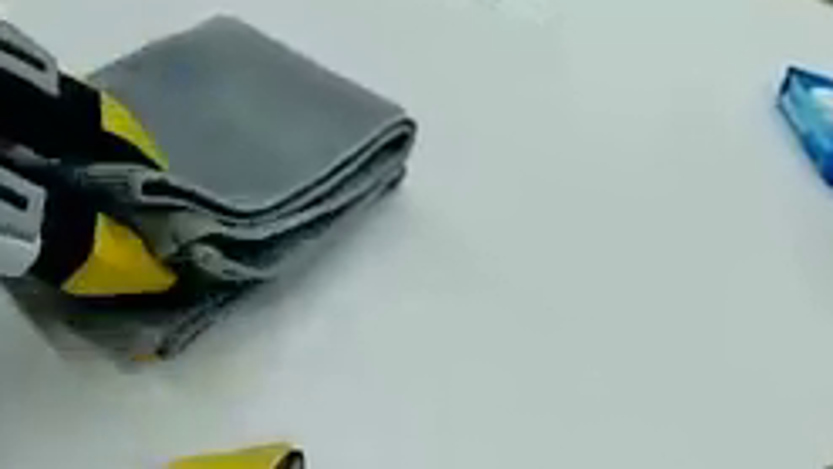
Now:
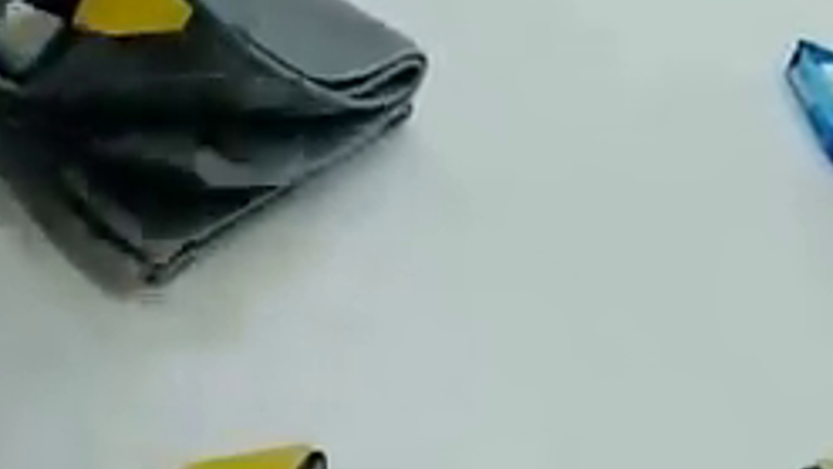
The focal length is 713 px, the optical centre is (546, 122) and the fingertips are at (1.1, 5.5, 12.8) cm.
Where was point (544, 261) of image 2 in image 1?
[544, 309]
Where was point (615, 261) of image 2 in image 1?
[615, 303]
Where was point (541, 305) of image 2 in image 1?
[542, 351]
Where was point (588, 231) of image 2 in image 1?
[586, 276]
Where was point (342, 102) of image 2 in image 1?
[332, 179]
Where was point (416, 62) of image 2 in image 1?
[406, 128]
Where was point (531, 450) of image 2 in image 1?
out of view
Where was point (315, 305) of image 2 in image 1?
[321, 366]
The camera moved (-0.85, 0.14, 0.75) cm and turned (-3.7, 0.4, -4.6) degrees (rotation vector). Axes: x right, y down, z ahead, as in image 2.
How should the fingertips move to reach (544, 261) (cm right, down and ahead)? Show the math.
In image 1: (544, 309)
Lens distortion: small
Without the rotation = (544, 309) rotated by (3.7, -0.4, 4.6) degrees = (526, 260)
Disparity in x = 526 − 544 = -18 px
Pixels from centre = 526 − 546 = -20 px
Depth = (focal length × move right − pixels from centre × move ahead) / disparity = (713 × (-0.85) − (-20) × 0.75) / (-18) = (-606.05 − (-15)) / (-18) = -591.05 / (-18) = 32.8 cm
Right of the camera = (x − centre x) × depth / focal length = (544 − 546) × 32.8 / 713 = -0.1 cm
Down from the camera = (y − centre y) × depth / focal length = (261 − 122) × 32.8 / 713 = 6.4 cm
Offset = (right, down, depth) − fingertips = (-0.1, 6.4, 32.8) − (1.1, 5.5, 12.8) = (-1.2, 0.9, 20.0) cm
Is that point where the fingertips would close? no
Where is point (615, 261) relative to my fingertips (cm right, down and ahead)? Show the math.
In image 1: (615, 303)
Lens distortion: small
Without the rotation = (615, 303) rotated by (3.7, -0.4, 4.6) degrees = (596, 259)
Disparity in x = 596 − 615 = -19 px
Pixels from centre = 596 − 546 = 50 px
Depth = (focal length × move right − pixels from centre × move ahead) / disparity = (713 × (-0.85) − 50 × 0.75) / (-19) = (-606.05 − 37.5) / (-19) = -643.55 / (-19) = 33.9 cm
Right of the camera = (x − centre x) × depth / focal length = (615 − 546) × 33.9 / 713 = 3.3 cm
Down from the camera = (y − centre y) × depth / focal length = (261 − 122) × 33.9 / 713 = 6.6 cm
Offset = (right, down, depth) − fingertips = (3.3, 6.6, 33.9) − (1.1, 5.5, 12.8) = (2.2, 1.1, 21.1) cm
Is that point where the fingertips would close? no
